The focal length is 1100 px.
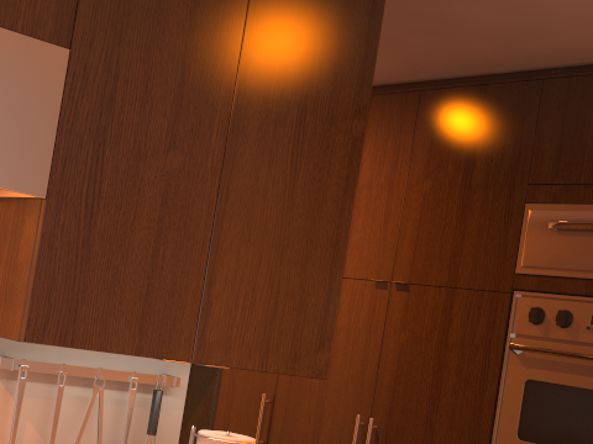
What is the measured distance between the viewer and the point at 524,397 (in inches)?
153

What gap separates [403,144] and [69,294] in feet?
8.09

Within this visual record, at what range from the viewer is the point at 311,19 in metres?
2.75

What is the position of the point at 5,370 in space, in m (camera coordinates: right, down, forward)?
(-0.69, 0.35, 2.55)

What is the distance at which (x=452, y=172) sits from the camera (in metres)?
4.33

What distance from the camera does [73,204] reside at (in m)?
2.31

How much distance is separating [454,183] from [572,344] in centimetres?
84

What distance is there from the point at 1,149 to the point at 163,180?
40 cm

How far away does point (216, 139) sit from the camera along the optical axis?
2.57 metres

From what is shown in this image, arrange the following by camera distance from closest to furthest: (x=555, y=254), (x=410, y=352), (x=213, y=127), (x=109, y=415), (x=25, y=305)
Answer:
(x=25, y=305), (x=213, y=127), (x=109, y=415), (x=555, y=254), (x=410, y=352)

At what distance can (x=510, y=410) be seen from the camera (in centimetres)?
391

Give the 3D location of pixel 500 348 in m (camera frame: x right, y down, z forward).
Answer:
(0.74, 0.46, 4.00)

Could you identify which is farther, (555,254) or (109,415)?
(555,254)

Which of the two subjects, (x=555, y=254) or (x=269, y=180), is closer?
(x=269, y=180)

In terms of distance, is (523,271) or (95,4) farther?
(523,271)

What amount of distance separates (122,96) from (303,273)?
67 centimetres

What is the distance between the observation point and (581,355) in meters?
3.70

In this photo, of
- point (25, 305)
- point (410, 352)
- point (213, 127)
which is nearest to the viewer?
point (25, 305)

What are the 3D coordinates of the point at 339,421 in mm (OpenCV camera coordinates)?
(177, 829, 4526)

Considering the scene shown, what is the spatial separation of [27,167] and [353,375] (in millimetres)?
2523

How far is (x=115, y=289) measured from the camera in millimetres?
2391

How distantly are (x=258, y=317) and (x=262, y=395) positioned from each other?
91.0 inches

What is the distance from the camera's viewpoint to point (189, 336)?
2.53m
